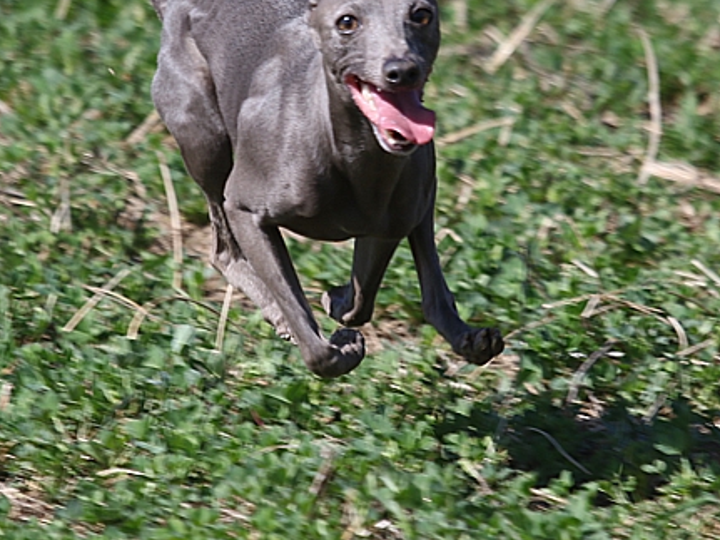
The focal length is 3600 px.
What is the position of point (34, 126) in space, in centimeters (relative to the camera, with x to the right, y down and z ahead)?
(-129, -57, 1429)

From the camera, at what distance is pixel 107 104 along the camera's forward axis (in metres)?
14.6

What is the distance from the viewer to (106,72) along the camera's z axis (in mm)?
15023

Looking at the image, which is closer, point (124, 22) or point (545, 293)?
point (545, 293)

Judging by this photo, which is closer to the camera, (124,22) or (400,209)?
(400,209)

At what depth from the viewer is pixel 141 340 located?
11871mm

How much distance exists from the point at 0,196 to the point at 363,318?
2.88 meters

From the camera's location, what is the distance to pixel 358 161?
9.70 meters

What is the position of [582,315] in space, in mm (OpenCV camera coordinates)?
(756, 154, 12244)

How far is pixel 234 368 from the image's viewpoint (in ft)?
38.3

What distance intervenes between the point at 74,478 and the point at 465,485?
3.82 ft

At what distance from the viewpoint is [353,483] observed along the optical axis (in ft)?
34.0

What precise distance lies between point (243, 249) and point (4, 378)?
1263 millimetres

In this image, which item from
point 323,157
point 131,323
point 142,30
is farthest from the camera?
point 142,30

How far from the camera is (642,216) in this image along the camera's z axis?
13.8m

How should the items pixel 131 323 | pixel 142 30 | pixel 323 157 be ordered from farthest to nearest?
1. pixel 142 30
2. pixel 131 323
3. pixel 323 157

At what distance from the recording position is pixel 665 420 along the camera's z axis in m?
11.3

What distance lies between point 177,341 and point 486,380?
1.02 metres

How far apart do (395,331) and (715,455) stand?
1643mm

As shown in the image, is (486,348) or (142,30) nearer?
(486,348)

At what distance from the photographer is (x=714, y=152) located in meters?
14.8

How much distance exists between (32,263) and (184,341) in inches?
39.0

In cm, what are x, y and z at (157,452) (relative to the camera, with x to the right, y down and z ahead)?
(-60, 54, 1073)
